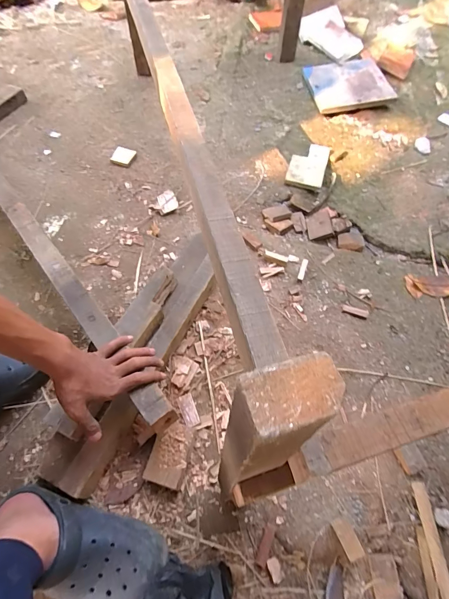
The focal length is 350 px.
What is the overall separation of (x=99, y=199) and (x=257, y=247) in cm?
44.0

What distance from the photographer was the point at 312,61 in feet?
4.31

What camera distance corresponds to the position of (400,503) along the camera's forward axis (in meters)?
0.58

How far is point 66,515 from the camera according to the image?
0.49 meters

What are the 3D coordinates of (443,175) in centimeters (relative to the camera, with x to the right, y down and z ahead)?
(63.8, -36.1, 100.7)

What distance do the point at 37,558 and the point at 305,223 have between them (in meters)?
0.84

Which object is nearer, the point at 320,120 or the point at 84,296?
the point at 84,296

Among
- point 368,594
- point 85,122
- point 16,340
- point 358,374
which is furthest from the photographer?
point 85,122

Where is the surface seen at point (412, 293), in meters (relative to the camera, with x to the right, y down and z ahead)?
(0.429, -0.014, 0.787)

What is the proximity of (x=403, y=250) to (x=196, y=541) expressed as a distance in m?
0.77

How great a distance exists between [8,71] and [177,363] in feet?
4.05

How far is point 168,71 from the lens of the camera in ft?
2.22

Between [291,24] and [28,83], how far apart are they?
0.92 metres

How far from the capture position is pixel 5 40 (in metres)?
1.28

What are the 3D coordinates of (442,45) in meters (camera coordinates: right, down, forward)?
(0.880, -1.023, 1.395)

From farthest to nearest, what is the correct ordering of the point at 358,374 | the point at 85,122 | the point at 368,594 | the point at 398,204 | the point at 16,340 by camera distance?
the point at 85,122 > the point at 398,204 > the point at 358,374 > the point at 368,594 > the point at 16,340

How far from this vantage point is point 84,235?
0.84m

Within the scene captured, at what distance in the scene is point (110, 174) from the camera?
964mm

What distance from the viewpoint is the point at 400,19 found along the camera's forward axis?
1.54 metres

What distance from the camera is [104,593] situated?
1.555 ft

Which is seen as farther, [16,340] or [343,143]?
[343,143]

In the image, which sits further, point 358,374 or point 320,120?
point 320,120

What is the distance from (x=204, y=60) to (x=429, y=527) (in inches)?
60.14
